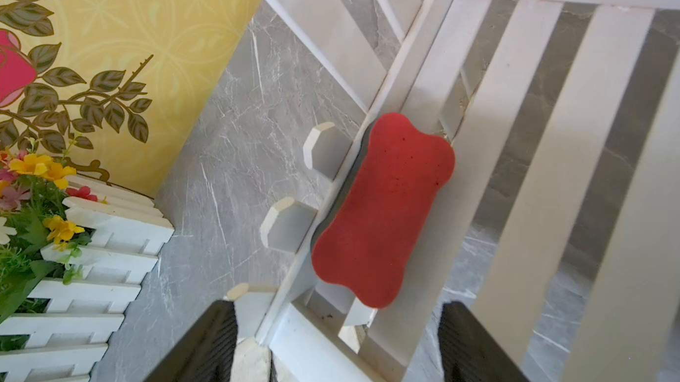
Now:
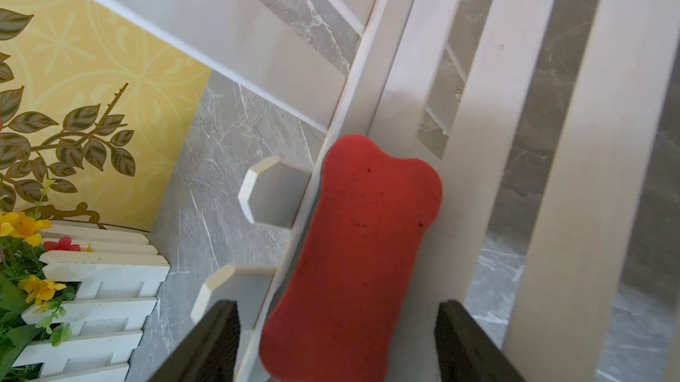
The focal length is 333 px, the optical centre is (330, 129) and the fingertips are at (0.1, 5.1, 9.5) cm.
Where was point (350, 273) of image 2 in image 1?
[383, 212]
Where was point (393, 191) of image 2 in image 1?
[420, 157]
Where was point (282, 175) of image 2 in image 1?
[335, 136]
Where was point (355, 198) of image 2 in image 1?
[392, 157]
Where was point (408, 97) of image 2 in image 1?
[431, 96]
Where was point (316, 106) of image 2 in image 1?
[365, 89]
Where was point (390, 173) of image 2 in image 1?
[419, 143]
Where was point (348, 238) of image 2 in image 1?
[383, 185]
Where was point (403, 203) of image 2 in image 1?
[426, 166]
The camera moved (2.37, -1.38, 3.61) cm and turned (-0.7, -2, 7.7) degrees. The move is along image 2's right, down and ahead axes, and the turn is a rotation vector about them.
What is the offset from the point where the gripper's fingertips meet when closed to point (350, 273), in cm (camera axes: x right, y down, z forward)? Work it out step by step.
Same point in image 1: (383, 212)
Lens distortion: small
Without the rotation = (383, 212) rotated by (0.7, 2, -7.7) degrees = (405, 200)
Parallax in y = 200 − 273 = -73 px
Pixels from centre = 200 − 129 = 71 px
Depth = (focal length × move down − pixels from centre × move ahead) / parallax = (333 × (-1.38) − 71 × 3.61) / (-73) = (-459.54 − 256.31) / (-73) = -715.85 / (-73) = 9.8 cm
Right of the camera ≈ 0.6 cm
Down from the camera ≈ 4.0 cm
Offset = (right, down, depth) − fingertips = (0.6, 4.0, 9.8) − (0.1, 5.1, 9.5) = (0.5, -1.1, 0.3) cm
Between the fingers? maybe
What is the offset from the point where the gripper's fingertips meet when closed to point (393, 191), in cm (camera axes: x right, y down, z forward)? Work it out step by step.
Same point in image 1: (420, 157)
Lens distortion: small
Without the rotation = (420, 157) rotated by (0.7, 2, -7.7) degrees = (435, 140)
Parallax in y = 140 − 191 = -51 px
Pixels from centre = 140 − 129 = 11 px
Depth = (focal length × move down − pixels from centre × move ahead) / parallax = (333 × (-1.38) − 11 × 3.61) / (-51) = (-459.54 − 39.71) / (-51) = -499.25 / (-51) = 9.8 cm
Right of the camera = (x − centre x) × depth / focal length = (393 − 330) × 9.8 / 333 = 1.9 cm
Down from the camera = (y − centre y) × depth / focal length = (191 − 129) × 9.8 / 333 = 1.8 cm
Offset = (right, down, depth) − fingertips = (1.9, 1.8, 9.8) − (0.1, 5.1, 9.5) = (1.8, -3.3, 0.3) cm
Between the fingers? no
